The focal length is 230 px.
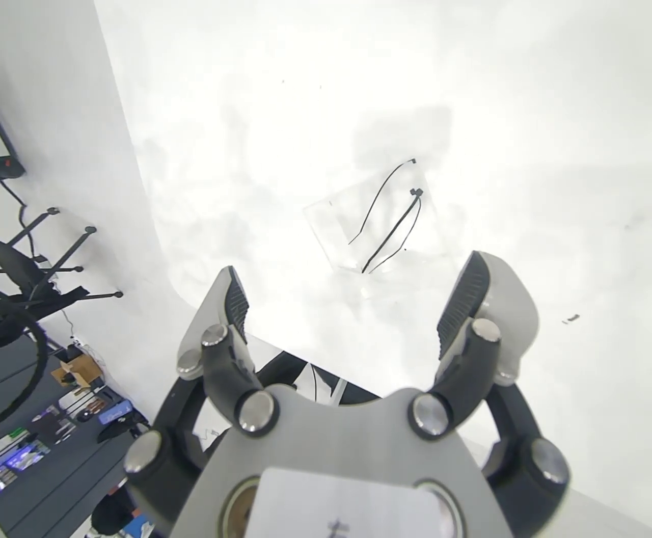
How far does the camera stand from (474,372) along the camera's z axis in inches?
2.46

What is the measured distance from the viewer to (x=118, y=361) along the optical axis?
9.223ft

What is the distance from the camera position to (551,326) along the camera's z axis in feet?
0.622

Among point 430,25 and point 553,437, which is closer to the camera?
point 430,25

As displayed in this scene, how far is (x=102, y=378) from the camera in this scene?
3218mm

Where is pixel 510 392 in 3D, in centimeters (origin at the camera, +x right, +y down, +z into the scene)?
(5.2, 4.4, 7.2)

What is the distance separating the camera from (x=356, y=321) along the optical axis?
0.266 meters

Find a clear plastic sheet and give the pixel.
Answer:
(335, 229)

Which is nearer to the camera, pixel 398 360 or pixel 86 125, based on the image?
pixel 398 360

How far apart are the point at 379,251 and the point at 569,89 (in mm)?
160

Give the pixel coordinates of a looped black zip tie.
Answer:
(396, 229)

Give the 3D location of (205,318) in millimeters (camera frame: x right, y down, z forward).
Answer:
(-56, 27, 90)

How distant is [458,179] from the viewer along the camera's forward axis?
0.168 m

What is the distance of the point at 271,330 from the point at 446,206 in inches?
11.39

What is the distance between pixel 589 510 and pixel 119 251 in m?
2.517

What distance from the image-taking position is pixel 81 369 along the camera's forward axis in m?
2.951

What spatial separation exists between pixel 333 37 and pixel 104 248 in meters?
2.510

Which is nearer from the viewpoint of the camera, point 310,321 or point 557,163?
point 557,163

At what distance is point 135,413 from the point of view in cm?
342.2
